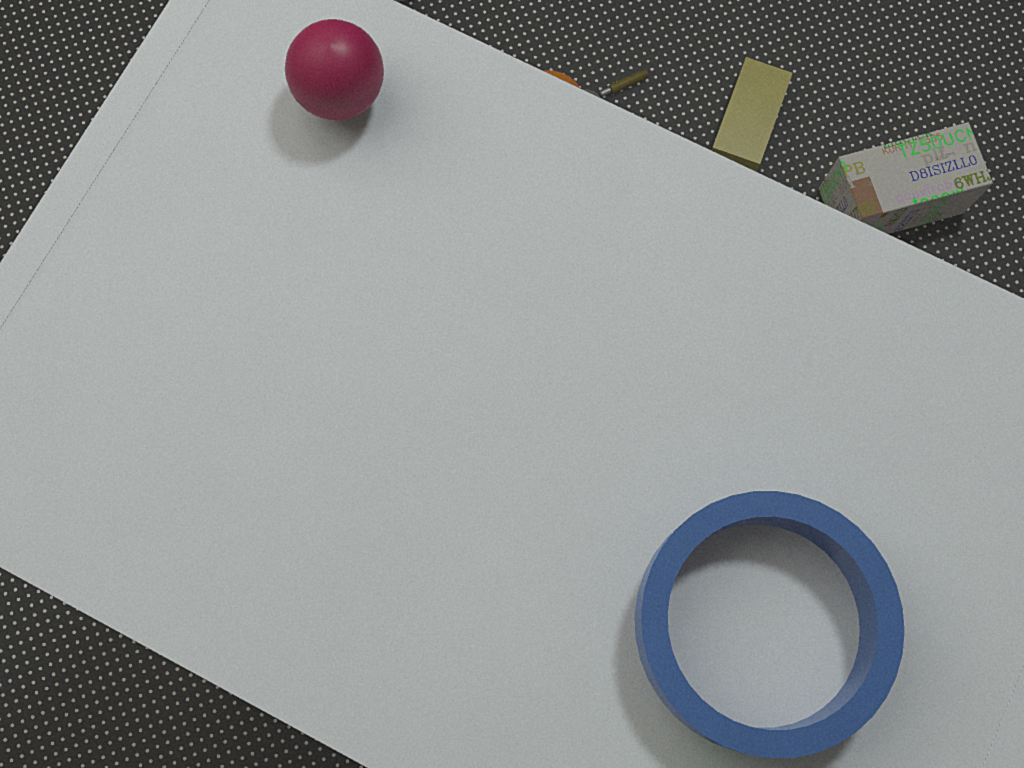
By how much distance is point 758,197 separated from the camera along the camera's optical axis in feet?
1.687

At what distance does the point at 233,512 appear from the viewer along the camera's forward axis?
1.585ft

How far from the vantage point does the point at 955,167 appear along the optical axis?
44.09 inches

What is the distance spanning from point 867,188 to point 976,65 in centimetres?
22.5

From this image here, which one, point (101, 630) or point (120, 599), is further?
point (101, 630)

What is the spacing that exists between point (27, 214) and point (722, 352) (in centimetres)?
88.9

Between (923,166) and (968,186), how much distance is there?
43 mm

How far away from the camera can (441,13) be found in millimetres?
1236

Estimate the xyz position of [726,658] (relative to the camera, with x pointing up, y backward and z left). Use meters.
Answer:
(-0.104, -0.471, -0.081)

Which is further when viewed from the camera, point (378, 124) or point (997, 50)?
point (997, 50)

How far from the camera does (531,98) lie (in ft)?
1.719

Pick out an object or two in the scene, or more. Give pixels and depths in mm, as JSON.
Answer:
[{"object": "ball", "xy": [334, 69], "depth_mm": 485}, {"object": "plug", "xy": [625, 83], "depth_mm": 1209}]

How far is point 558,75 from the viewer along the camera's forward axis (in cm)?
115.5

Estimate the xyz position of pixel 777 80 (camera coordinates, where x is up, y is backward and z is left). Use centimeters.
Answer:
(28.9, -118.9, -25.3)

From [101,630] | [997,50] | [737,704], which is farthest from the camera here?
[997,50]

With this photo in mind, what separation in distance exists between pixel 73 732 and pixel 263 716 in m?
0.164

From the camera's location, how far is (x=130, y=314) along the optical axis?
50.1cm

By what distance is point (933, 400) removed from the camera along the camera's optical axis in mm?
495
